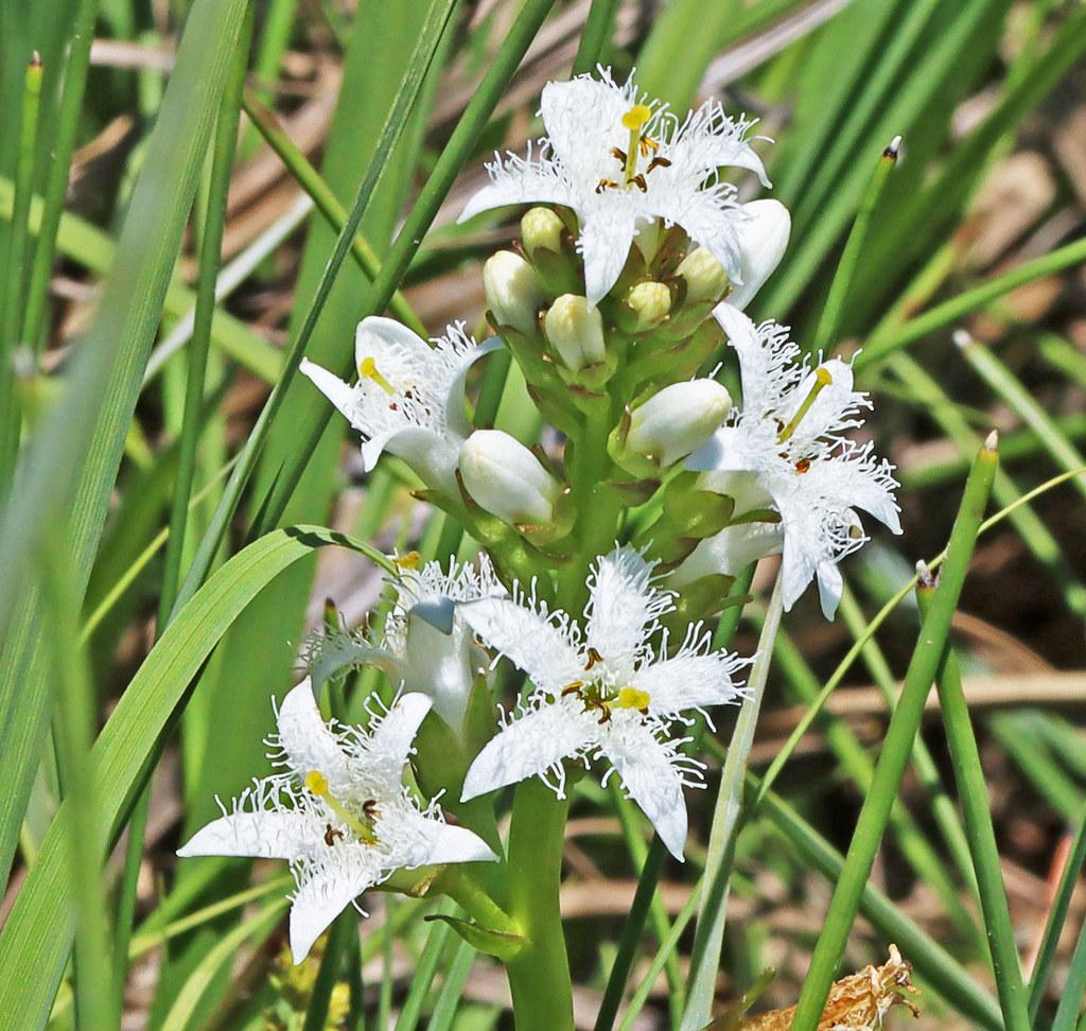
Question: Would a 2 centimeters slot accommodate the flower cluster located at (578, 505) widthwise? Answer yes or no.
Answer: No

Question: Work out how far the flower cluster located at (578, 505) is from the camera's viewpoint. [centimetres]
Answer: 16.0 centimeters

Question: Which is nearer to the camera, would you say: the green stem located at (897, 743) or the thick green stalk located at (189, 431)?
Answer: The green stem

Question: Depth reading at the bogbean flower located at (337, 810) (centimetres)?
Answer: 16.1 centimeters

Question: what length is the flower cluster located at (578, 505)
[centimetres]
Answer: 7.4 centimeters

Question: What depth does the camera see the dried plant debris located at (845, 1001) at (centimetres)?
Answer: 17.2 centimeters

